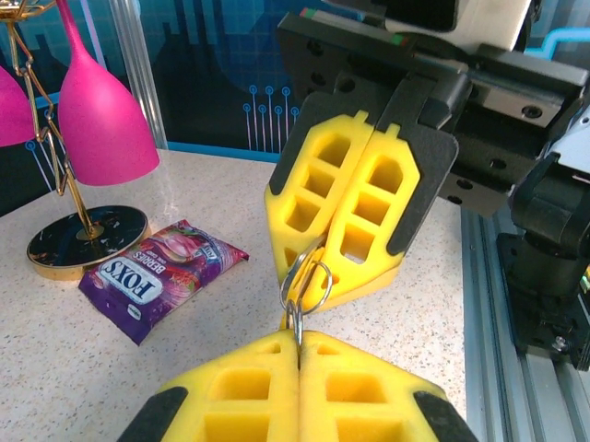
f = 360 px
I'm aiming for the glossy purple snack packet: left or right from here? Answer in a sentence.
To line up with the glossy purple snack packet, the gripper must shift left.

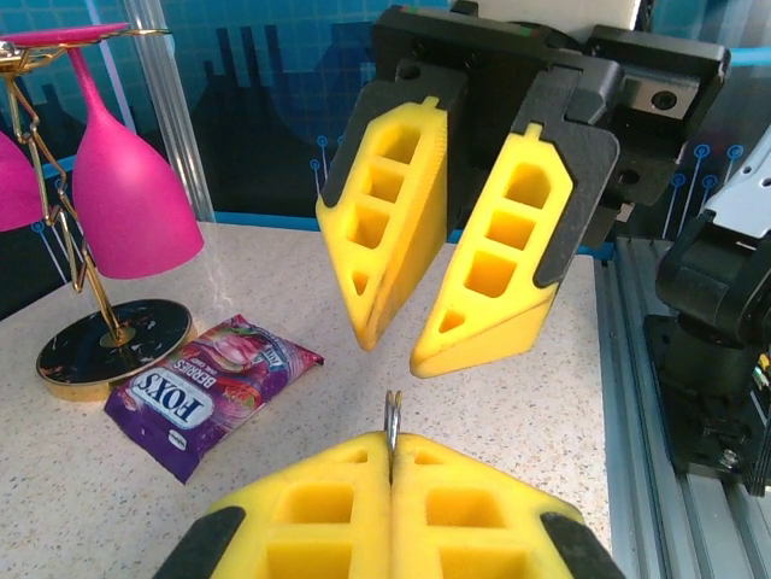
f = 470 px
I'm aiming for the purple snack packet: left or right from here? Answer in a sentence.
To line up with the purple snack packet, the gripper must shift left.

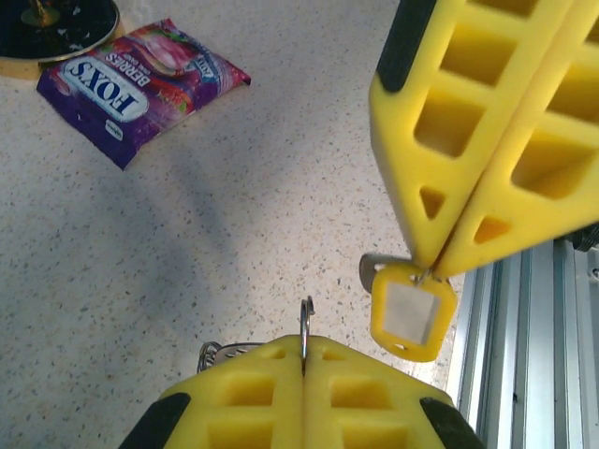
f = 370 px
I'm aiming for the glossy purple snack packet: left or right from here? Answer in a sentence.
To line up with the glossy purple snack packet, the gripper must shift left.

